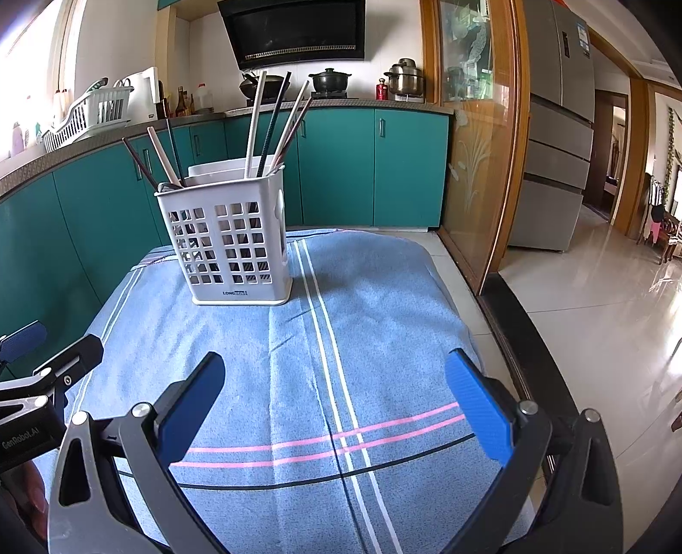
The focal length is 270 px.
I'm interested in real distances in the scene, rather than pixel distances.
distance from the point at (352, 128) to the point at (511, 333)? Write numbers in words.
one hundred twenty-four centimetres
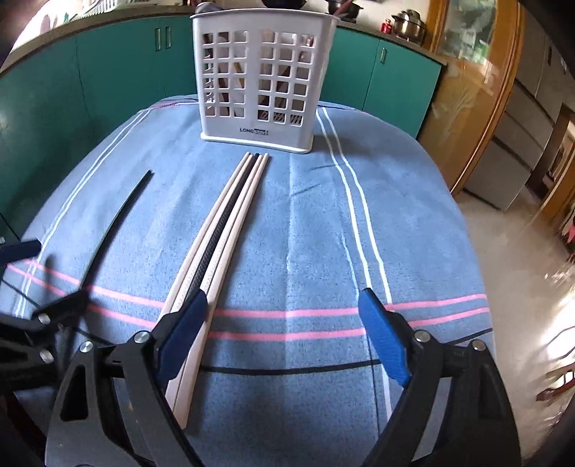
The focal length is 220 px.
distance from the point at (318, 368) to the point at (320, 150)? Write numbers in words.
twenty-two centimetres
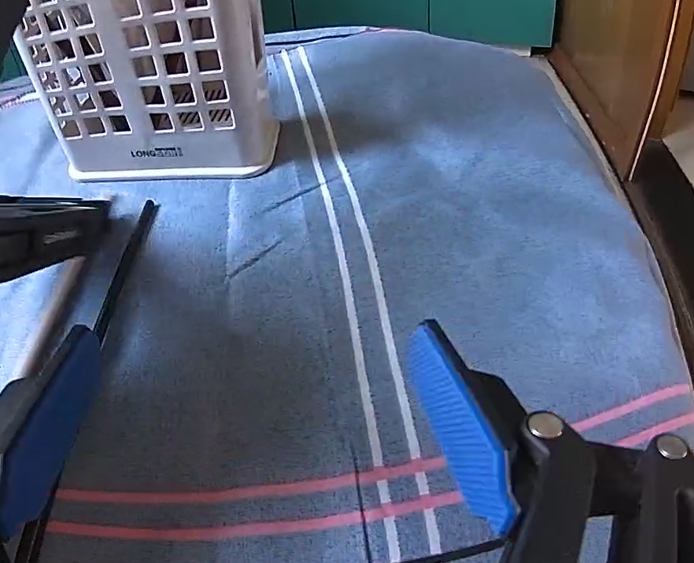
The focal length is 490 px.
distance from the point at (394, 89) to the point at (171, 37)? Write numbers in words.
sixteen centimetres
